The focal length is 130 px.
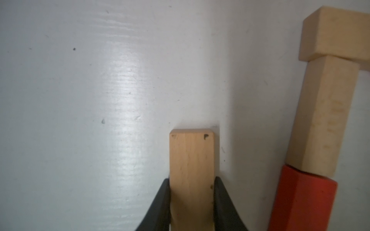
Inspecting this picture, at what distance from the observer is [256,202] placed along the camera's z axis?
0.101 m

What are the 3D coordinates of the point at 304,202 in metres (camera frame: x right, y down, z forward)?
(0.079, 0.056, 0.087)

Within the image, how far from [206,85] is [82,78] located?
0.087m

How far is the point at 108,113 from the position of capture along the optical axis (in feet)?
0.302

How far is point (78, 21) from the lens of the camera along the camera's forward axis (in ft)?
0.290

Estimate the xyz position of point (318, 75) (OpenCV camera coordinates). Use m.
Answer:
(0.091, -0.024, 0.089)

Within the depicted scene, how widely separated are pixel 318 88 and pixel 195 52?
87 mm

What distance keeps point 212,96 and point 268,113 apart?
0.045m

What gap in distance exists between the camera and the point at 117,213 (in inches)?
3.77

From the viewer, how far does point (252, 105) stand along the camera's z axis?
9.8 centimetres

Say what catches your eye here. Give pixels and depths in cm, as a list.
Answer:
- beige block (191, 156): 8.1 cm
- red block (302, 200): 8.7 cm

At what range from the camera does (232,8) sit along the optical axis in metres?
0.094

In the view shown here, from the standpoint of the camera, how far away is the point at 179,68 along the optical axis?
93mm

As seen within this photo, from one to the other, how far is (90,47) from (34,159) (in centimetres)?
8.2

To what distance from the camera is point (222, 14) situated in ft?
0.308
